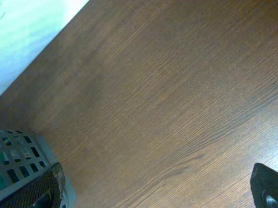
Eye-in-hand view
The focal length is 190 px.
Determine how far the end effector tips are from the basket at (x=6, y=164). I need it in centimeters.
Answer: About 36 centimeters.
